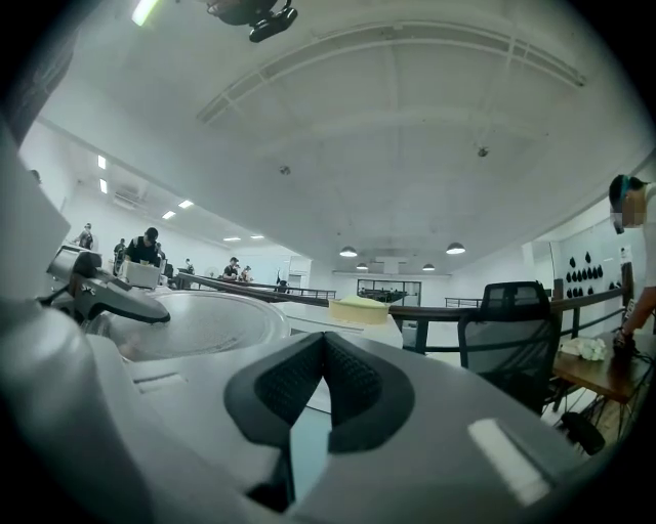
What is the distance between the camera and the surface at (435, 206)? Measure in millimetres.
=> 3390 millimetres
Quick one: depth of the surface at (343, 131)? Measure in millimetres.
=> 2188 millimetres
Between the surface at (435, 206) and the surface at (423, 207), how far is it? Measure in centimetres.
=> 29.6 centimetres
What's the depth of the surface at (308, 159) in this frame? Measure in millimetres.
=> 2763 millimetres
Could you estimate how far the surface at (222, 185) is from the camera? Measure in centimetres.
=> 241.9 centimetres
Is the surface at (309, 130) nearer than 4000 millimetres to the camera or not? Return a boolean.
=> true
